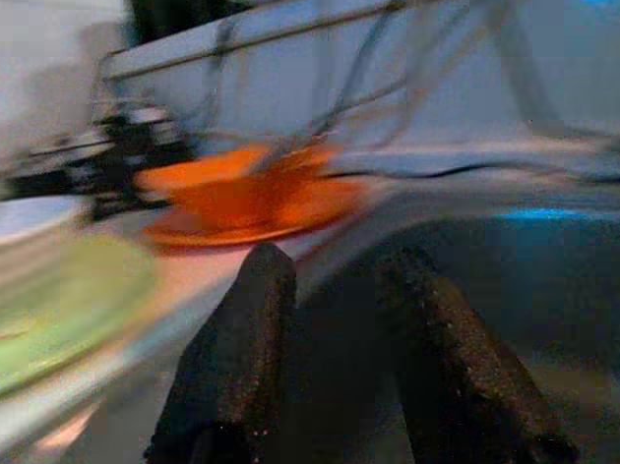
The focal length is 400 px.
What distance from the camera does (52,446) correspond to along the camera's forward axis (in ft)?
0.509

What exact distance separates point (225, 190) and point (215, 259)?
0.190 feet

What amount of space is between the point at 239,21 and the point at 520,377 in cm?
57.4

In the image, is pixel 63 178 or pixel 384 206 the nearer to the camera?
pixel 384 206

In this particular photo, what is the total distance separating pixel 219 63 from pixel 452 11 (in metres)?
0.345

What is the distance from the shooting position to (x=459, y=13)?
15.26 inches

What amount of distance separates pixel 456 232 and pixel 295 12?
33.0 cm

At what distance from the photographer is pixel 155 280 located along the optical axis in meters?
0.269

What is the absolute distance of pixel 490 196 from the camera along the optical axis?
1.248 feet

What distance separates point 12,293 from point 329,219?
9.49 inches

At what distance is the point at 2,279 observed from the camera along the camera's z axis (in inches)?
7.85

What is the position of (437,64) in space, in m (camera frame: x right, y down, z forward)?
(0.138, -0.182, 0.422)

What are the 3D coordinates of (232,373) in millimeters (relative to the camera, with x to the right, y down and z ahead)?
(-12, 22, 61)

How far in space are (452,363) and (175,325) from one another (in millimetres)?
198

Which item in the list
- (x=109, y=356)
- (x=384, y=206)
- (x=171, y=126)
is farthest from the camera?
(x=171, y=126)

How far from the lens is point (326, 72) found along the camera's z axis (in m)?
0.487

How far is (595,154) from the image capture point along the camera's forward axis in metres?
0.366

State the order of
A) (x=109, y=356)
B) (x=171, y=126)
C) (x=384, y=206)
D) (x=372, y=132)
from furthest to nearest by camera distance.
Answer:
(x=171, y=126) > (x=372, y=132) > (x=384, y=206) > (x=109, y=356)

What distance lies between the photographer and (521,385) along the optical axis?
0.061 m

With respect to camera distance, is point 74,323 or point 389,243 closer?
point 74,323

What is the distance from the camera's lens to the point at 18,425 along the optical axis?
6.71 inches

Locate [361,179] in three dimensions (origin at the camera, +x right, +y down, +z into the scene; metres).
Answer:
(0.062, -0.064, 0.477)

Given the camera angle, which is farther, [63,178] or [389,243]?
[63,178]
